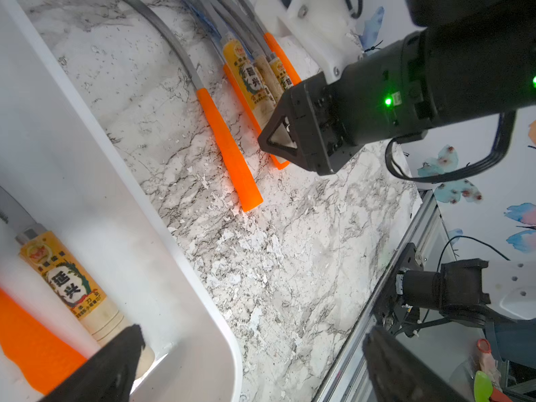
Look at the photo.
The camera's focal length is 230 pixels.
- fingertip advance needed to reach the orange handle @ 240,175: 8 inches
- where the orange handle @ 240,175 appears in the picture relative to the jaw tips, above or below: above
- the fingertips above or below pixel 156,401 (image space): above
